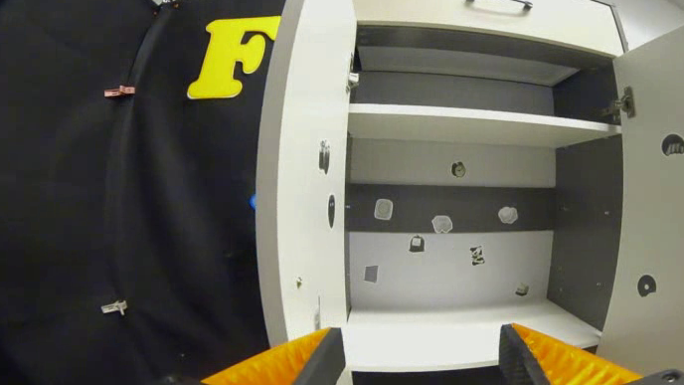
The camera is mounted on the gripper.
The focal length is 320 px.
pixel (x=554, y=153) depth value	0.556 metres
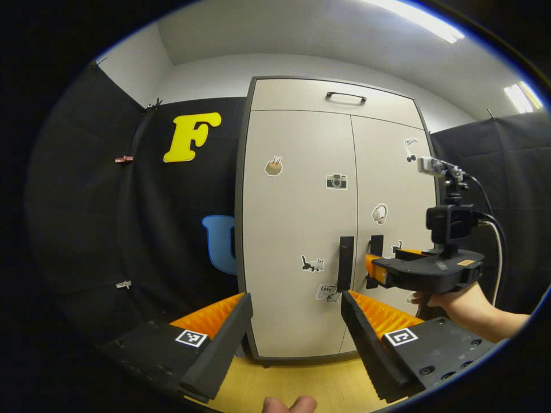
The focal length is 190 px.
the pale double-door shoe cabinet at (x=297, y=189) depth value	0.391 metres
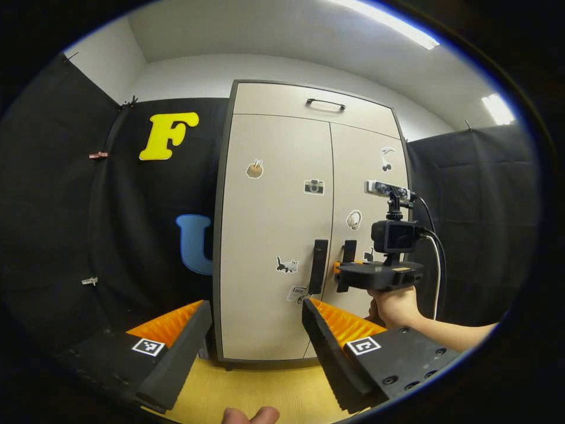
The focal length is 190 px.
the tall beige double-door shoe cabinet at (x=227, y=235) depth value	0.401 metres
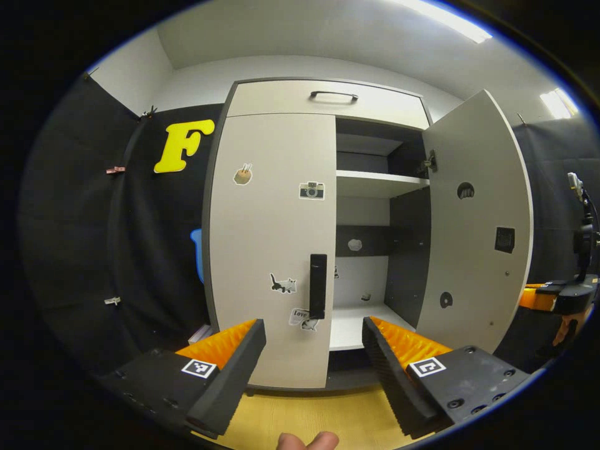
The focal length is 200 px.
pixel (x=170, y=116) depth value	0.747 metres
